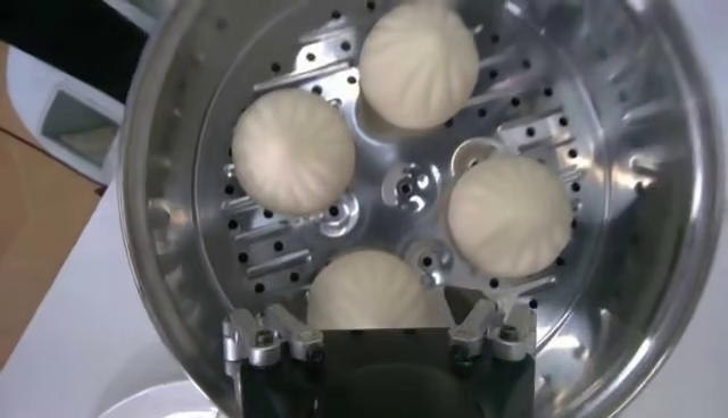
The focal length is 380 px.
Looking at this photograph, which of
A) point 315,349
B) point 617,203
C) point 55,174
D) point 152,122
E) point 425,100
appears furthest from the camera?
point 55,174

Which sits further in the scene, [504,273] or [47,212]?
[47,212]

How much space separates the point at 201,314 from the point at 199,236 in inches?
2.04

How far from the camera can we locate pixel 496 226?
22.3 centimetres

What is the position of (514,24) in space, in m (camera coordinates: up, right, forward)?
(0.132, 0.102, 0.257)

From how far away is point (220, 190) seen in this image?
0.249 m

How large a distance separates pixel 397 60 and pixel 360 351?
152mm

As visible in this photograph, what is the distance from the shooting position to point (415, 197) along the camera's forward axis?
25.6 cm

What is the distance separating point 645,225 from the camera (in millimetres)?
223

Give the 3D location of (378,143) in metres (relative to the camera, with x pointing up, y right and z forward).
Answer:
(0.049, 0.008, 0.255)

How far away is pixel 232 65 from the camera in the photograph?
0.242 metres

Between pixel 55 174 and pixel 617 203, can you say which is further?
pixel 55 174

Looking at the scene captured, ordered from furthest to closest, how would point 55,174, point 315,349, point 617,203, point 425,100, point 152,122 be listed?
point 55,174 → point 617,203 → point 425,100 → point 152,122 → point 315,349

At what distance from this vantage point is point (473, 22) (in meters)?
0.258

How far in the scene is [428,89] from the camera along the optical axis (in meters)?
0.211

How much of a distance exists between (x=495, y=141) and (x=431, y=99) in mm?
68

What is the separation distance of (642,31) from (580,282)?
0.156m

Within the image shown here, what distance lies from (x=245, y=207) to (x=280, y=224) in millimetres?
26

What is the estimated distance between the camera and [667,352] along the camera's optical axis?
0.186 meters

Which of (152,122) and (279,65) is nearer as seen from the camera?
(152,122)

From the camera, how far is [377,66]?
212 millimetres

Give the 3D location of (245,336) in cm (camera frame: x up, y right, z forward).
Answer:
(-4.9, -4.9, 15.2)

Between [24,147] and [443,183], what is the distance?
1.422 meters
